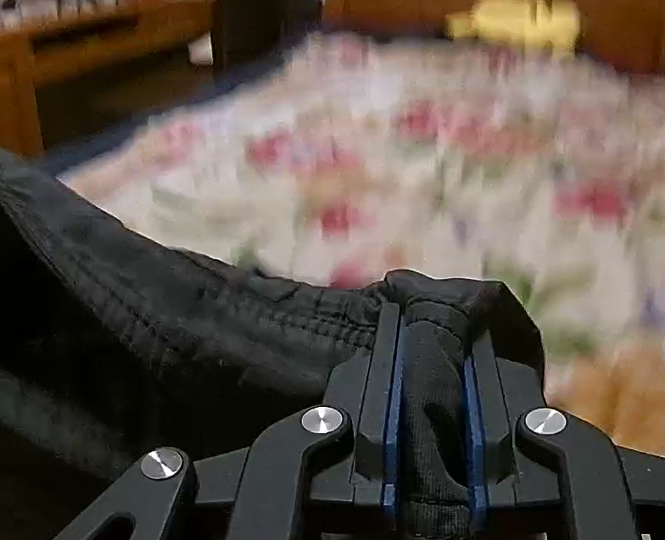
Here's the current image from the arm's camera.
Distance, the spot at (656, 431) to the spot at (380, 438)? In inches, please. 17.5
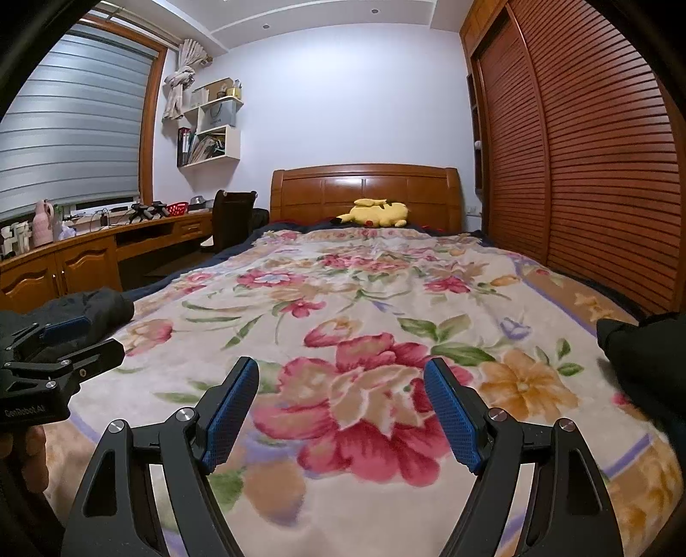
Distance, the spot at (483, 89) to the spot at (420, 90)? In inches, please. 23.5
